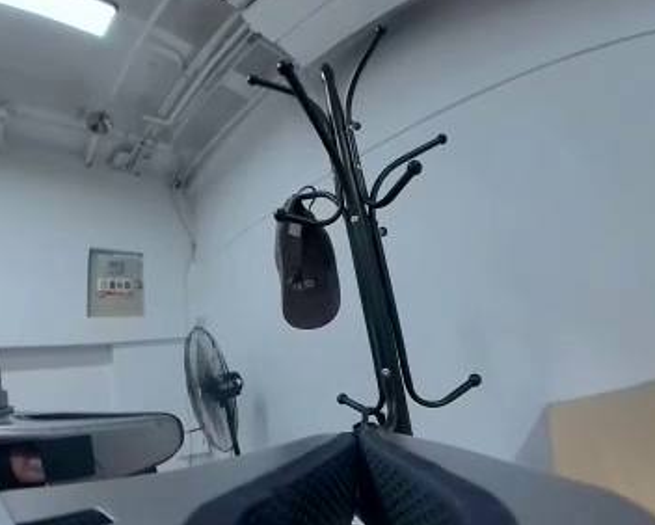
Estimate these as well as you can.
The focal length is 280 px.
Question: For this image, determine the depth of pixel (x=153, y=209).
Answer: It's roughly 252.7 centimeters from the lens.

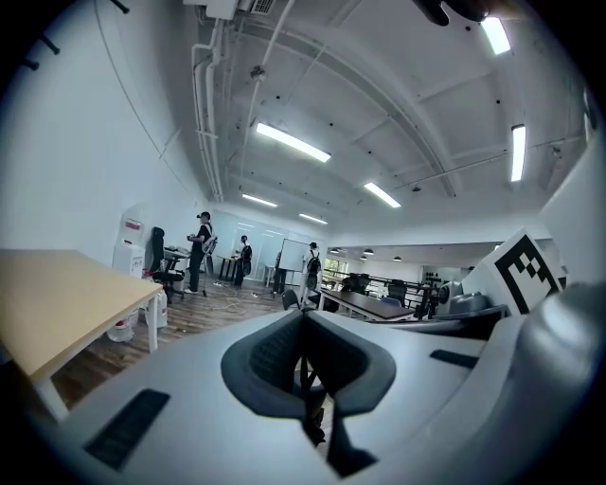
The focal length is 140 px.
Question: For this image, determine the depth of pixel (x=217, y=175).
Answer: It's roughly 331.0 centimeters from the lens.

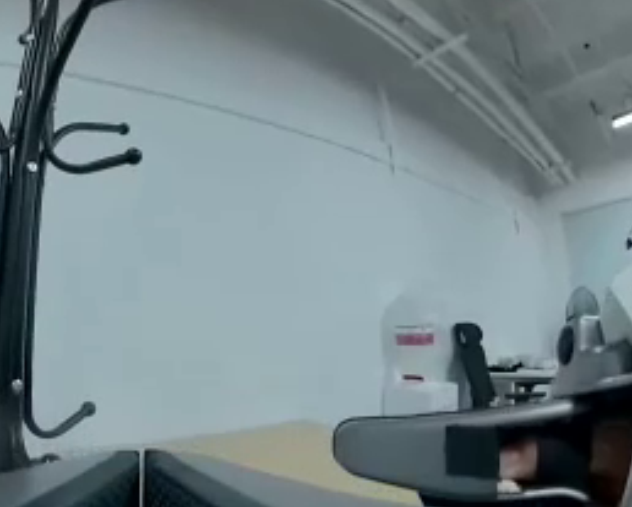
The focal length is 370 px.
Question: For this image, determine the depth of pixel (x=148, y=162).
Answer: It's roughly 132.7 centimeters from the lens.

